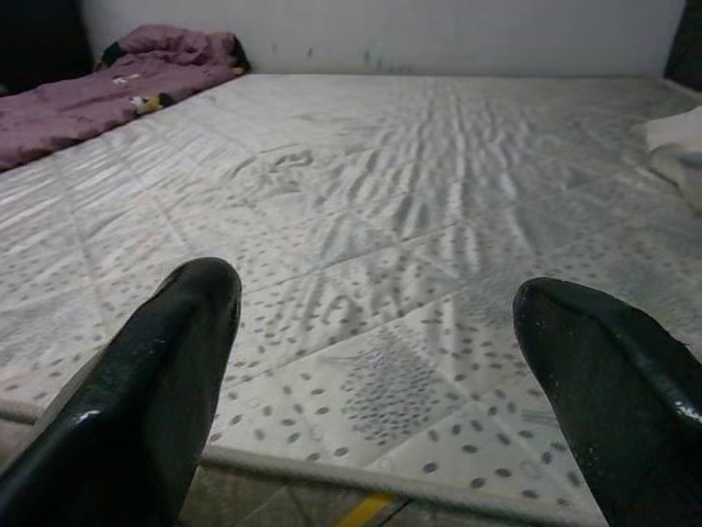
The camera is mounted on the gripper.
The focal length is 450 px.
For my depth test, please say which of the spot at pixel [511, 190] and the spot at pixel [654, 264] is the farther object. The more distant is the spot at pixel [511, 190].
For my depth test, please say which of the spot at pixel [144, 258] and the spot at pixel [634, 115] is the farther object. The more distant is the spot at pixel [634, 115].
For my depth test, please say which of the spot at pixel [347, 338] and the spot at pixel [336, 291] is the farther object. The more distant is the spot at pixel [336, 291].
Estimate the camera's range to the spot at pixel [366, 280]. It's about 16.8 inches away.
